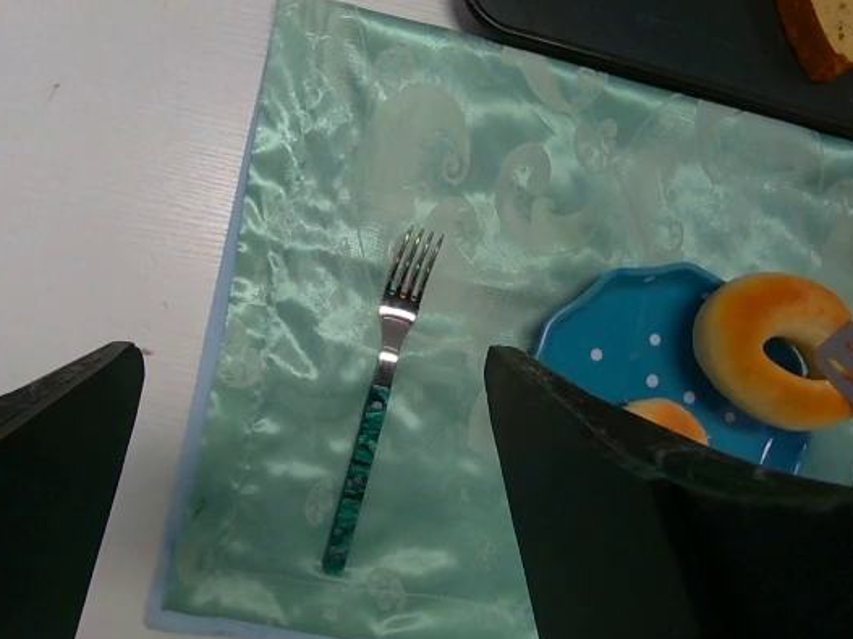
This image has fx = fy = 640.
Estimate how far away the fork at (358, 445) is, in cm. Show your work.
Actual size ≈ 21.5 cm
Opposite edges: (322, 569), (423, 231)
Apparent size = √((423 - 322)² + (569 - 231)²) = 353 px
Distance from the camera = focal length × actual size / apparent size = 640 × 21.5 / 353 = 39.0 cm
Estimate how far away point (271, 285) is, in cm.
38.8
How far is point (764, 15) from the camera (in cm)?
44.0
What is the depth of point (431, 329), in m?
0.398
